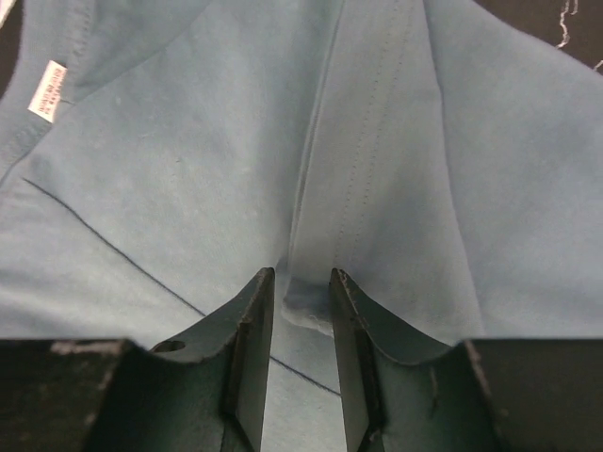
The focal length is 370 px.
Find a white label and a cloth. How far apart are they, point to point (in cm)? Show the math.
White label: at (47, 96), depth: about 16.8 cm
Cloth: at (409, 145), depth: about 13.9 cm
Gap in the image plane: about 16.1 cm
Depth gap = 16.8 - 13.9 = 2.9 cm
Straight-line distance = sqrt(gap in the image plane^2 + depth gap^2) = sqrt(16.1^2 + 2.9^2) = 16.4 cm
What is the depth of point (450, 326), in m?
0.145
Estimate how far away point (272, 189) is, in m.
0.156
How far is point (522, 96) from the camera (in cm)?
14.0
